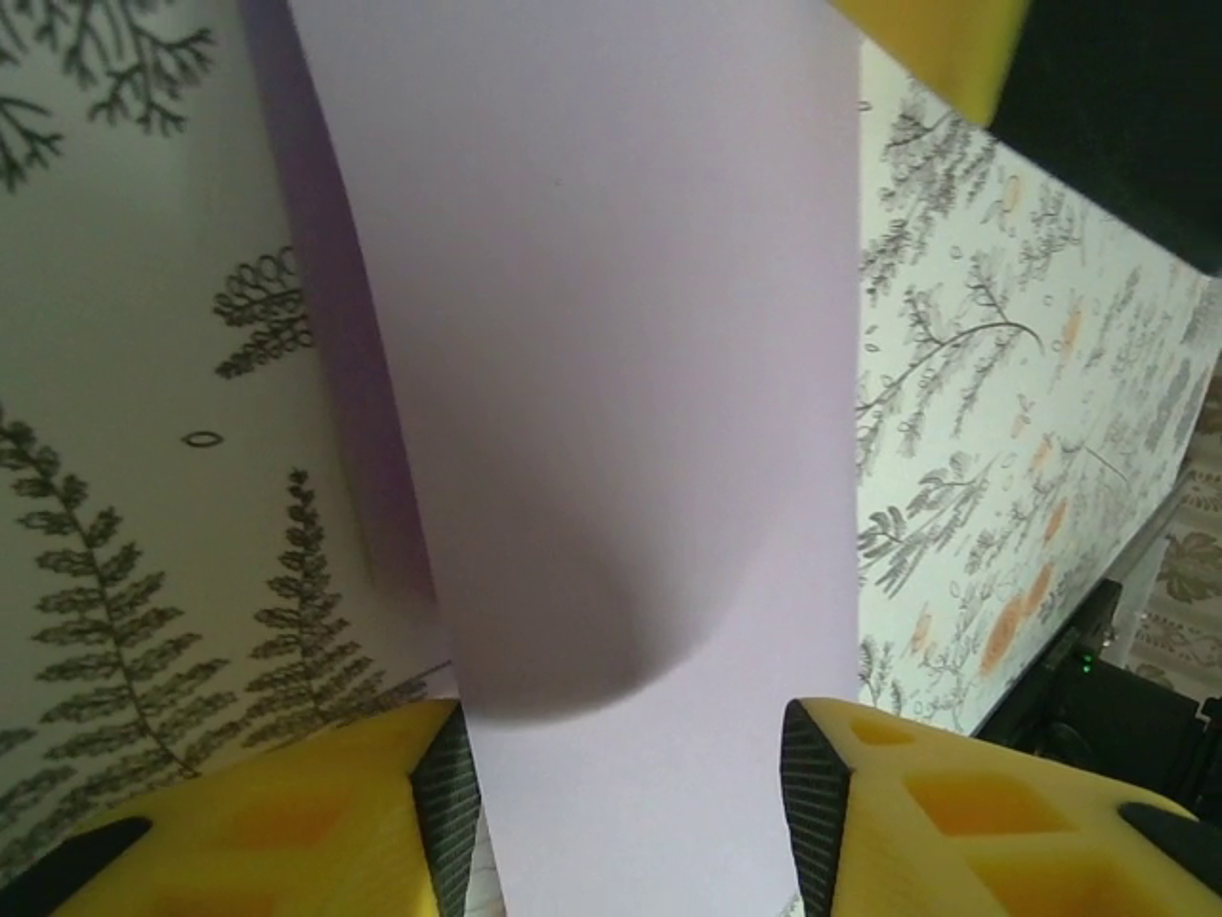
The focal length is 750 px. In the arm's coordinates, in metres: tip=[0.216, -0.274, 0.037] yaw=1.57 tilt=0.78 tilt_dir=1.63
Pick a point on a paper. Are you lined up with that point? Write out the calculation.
Paper: at (611, 344)
Going straight down, the gripper lands at: (523, 655)
Offset right in the picture: about 0.018 m
Offset up in the picture: about 0.043 m
Picture right, in the arm's axes = (cos(yaw), sin(yaw)) = (cos(1.57), sin(1.57)) = (0.001, 1.000)
Picture up, in the arm's axes = (-sin(yaw), cos(yaw)) = (-1.000, 0.001)
Move = offset right * picture right + offset up * picture up = 0.018 * (0.001, 1.000) + 0.043 * (-1.000, 0.001) = (-0.043, 0.018) m
Goal = tip + move = (0.216, -0.274) + (-0.043, 0.018) = (0.173, -0.256) m
Length of the move = sqrt((-0.043)^2 + 0.018^2) = 0.047 m
Lined up (within 0.02 m)? 0.047 >= 0.02, so no
